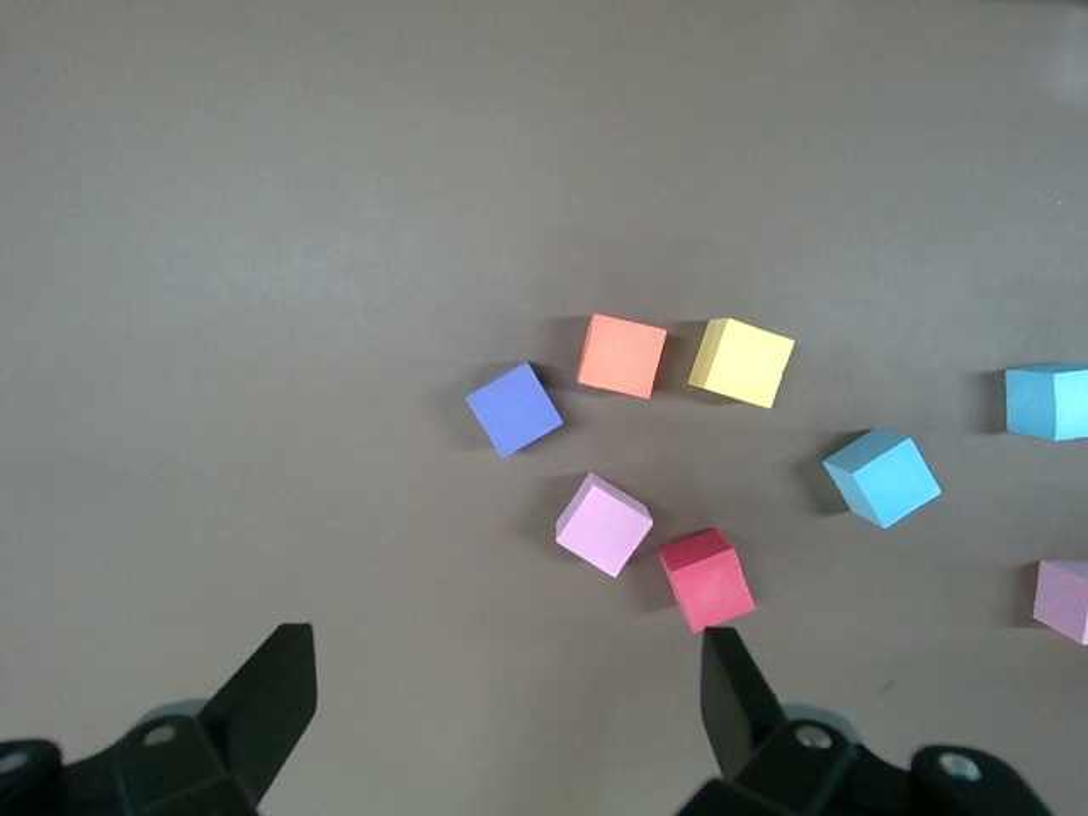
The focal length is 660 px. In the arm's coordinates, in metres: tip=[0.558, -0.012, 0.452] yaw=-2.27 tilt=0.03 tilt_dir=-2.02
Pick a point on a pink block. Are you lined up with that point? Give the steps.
Pink block: pixel (602, 526)
Going straight down, the gripper lands at: (527, 442)
Error right in the picture: about 0.064 m
Error up in the picture: about -0.068 m
Picture right, in the arm's axes = (cos(yaw), sin(yaw)) = (cos(-2.27), sin(-2.27)) = (-0.644, -0.765)
Picture up, in the arm's axes = (-sin(yaw), cos(yaw)) = (0.765, -0.644)
Move = error right * picture right + error up * picture up = 0.064 * (-0.644, -0.765) + (-0.068) * (0.765, -0.644) = (-0.093, -0.005) m
Goal = tip + move = (0.558, -0.012) + (-0.093, -0.005) = (0.465, -0.017) m
Length of the move = sqrt((-0.093)^2 + (-0.005)^2) = 0.093 m
Lined up (within 0.02 m)? 0.093 >= 0.02, so no
